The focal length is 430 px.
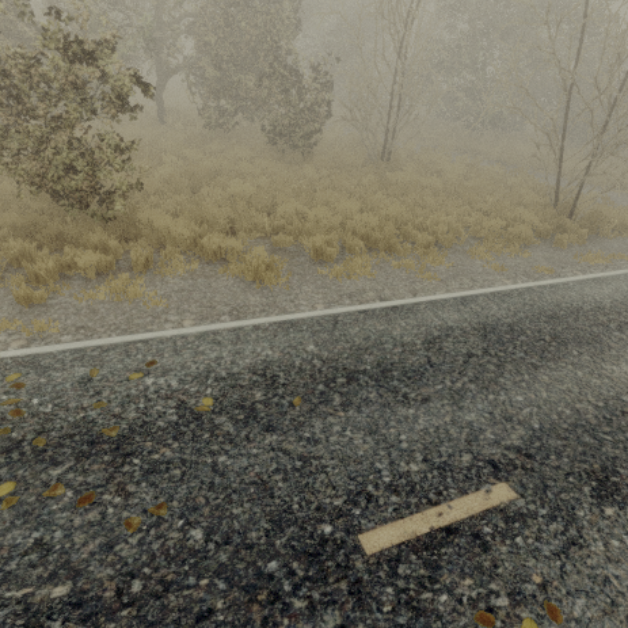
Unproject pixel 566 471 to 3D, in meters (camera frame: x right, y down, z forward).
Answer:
(2.40, 1.50, 3.84)

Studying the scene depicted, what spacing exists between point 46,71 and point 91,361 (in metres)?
5.23

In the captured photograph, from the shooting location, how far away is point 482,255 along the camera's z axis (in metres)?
9.38

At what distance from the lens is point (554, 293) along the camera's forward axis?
25.0 feet

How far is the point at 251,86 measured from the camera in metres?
14.9

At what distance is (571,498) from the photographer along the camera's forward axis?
357cm

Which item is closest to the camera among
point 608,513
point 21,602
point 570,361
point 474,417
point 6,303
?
point 21,602

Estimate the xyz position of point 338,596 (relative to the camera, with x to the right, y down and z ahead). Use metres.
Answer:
(0.17, 1.93, 2.76)

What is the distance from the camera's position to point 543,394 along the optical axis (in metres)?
4.88

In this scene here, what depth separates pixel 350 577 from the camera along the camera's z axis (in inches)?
113

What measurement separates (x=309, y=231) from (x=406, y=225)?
254cm

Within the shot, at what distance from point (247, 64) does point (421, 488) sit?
16.5 metres

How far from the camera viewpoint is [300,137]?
15.6 meters

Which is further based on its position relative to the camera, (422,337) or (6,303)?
(6,303)

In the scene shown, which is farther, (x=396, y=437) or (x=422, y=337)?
(x=422, y=337)

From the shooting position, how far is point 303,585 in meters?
2.82

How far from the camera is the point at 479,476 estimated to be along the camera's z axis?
3.73 meters

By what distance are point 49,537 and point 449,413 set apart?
368 cm

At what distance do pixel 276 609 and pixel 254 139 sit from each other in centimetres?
1845

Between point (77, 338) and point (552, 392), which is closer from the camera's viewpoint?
point (552, 392)

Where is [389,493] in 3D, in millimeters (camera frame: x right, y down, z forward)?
(654, 1537, 3532)

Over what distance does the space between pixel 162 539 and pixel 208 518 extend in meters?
0.34

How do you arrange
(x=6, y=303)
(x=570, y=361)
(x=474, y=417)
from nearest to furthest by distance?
(x=474, y=417), (x=570, y=361), (x=6, y=303)
